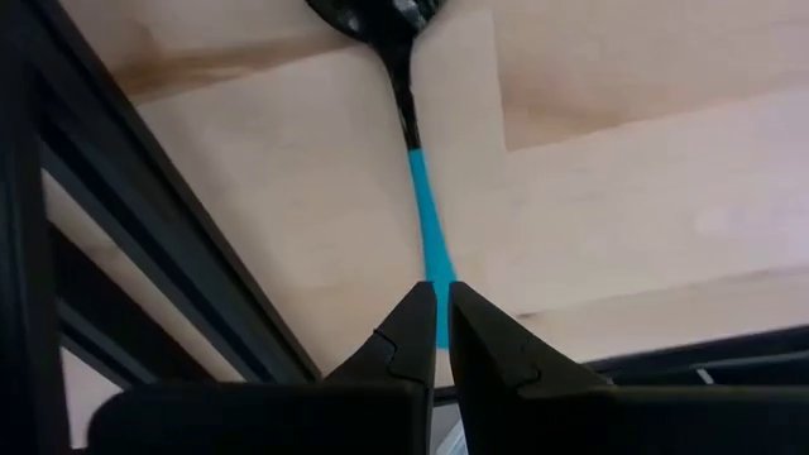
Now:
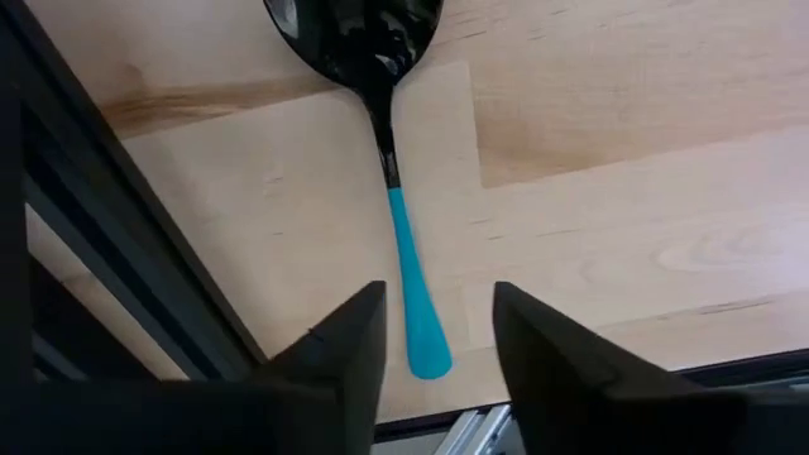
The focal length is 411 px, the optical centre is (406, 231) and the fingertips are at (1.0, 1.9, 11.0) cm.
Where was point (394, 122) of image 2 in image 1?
[414, 80]
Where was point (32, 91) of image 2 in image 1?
[40, 55]
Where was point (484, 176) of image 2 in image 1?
[509, 138]
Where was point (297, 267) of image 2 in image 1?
[314, 236]
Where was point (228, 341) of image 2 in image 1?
[251, 312]
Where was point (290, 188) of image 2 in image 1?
[304, 154]
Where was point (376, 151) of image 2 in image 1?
[395, 111]
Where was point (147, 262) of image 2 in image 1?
[167, 231]
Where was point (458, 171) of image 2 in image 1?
[482, 132]
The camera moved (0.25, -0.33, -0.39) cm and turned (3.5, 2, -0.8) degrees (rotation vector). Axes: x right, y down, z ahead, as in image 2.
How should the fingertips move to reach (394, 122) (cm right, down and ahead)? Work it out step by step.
In image 1: (414, 80)
Lens distortion: small
Corrected for the turn = (414, 80) rotated by (-3.5, -2, 0.8) degrees = (402, 108)
Shift in y = 108 − 122 = -14 px
Pixels from centre = 108 − 231 = -123 px
Depth = (focal length × move down − pixels from centre × move ahead) ÷ shift = (411 × (-0.33) − (-123) × (-0.39)) ÷ (-14) = (-135.63 − 47.97) ÷ (-14) = -183.6 ÷ (-14) = 13.1 cm
Right of the camera = (x − centre x) × depth ÷ focal length = (394 − 406) × 13.1 ÷ 411 = -0.4 cm
Down from the camera = (y − centre y) × depth ÷ focal length = (122 − 231) × 13.1 ÷ 411 = -3.5 cm
Offset = (right, down, depth) − fingertips = (-0.4, -3.5, 13.1) − (1.0, 1.9, 11.0) = (-1.4, -5.4, 2.1) cm
Would closing now pinch that exact spot? no
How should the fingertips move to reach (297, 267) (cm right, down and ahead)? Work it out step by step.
In image 1: (314, 236)
Lens distortion: small
Corrected for the turn = (314, 236) rotated by (-3.5, -2, 0.8) degrees = (298, 260)
Shift in y = 260 − 267 = -7 px, too small to triangulate
Depth by eye ≈ 17.1 cm
Right of the camera = (x − centre x) × depth ÷ focal length = (297 − 406) × 17.1 ÷ 411 = -4.5 cm
Down from the camera = (y − centre y) × depth ÷ focal length = (267 − 231) × 17.1 ÷ 411 = 1.5 cm
Offset = (right, down, depth) − fingertips = (-4.5, 1.5, 17.1) − (1.0, 1.9, 11.0) = (-5.5, -0.4, 6.1) cm
Would closing now pinch that exact spot? no
